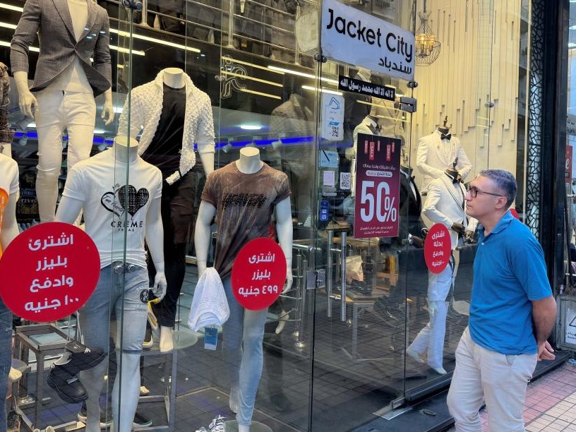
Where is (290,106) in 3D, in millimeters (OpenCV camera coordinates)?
(14, -617, 2973)

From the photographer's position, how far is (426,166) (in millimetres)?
4012

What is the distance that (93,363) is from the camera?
2097 millimetres

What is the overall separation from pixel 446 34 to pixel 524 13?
48.3 inches

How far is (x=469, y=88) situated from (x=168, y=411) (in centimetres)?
372

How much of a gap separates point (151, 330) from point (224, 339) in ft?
1.33

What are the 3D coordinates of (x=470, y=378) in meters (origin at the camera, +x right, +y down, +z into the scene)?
(0.84, 0.75, 2.42)

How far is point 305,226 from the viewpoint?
9.75 ft

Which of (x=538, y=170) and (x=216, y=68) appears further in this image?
(x=538, y=170)

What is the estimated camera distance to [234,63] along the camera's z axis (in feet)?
9.19

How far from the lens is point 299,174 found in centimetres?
294

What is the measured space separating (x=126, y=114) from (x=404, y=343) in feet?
8.57

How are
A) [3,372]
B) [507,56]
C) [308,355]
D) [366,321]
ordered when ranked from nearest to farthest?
[3,372]
[308,355]
[366,321]
[507,56]

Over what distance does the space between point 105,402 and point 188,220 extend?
853 mm

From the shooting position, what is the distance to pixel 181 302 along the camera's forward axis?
2.47m

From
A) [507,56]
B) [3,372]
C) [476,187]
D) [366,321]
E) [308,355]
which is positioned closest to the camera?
[3,372]

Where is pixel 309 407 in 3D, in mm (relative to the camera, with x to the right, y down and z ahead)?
(121, 1079, 2966)

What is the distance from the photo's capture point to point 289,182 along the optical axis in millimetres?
2786

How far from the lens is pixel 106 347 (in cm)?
211

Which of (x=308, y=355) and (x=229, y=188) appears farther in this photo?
(x=308, y=355)

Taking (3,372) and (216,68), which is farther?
(216,68)

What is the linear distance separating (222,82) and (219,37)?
0.81 ft

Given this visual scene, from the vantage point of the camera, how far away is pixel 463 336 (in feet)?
8.47
